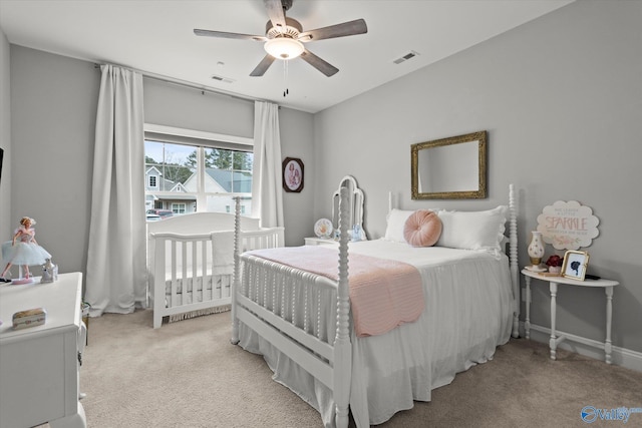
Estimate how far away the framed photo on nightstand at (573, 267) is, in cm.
214.8
